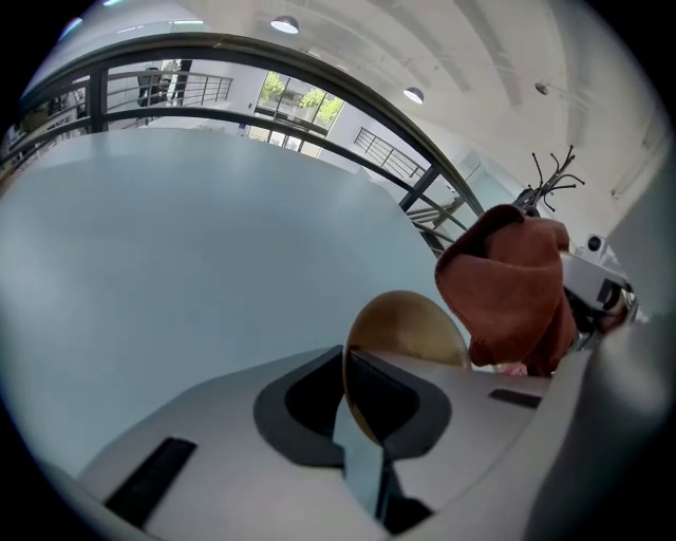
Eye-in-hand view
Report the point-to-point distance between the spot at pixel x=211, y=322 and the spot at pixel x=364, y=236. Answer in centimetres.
~26.4 centimeters
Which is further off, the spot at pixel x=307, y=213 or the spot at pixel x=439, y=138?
the spot at pixel x=439, y=138
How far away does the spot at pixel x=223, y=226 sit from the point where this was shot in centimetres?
~16.0 centimeters
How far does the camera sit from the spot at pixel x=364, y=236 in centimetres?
~29.4 centimeters
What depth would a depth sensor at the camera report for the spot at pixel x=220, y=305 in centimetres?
~11.7 centimeters
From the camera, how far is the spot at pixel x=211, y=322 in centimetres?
~10.6 centimeters
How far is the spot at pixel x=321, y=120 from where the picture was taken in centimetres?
~504.5 centimeters
